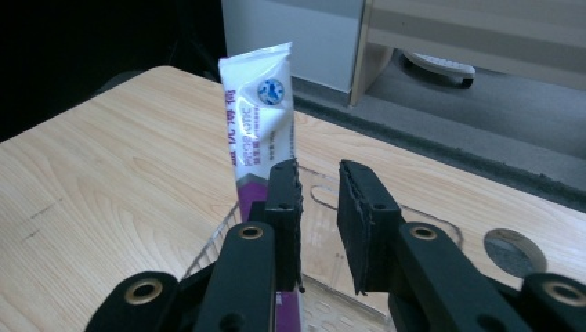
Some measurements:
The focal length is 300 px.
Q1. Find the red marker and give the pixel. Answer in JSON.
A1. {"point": null}

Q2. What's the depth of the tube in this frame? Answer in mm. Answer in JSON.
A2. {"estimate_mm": 146}

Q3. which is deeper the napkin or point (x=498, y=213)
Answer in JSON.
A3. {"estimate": null}

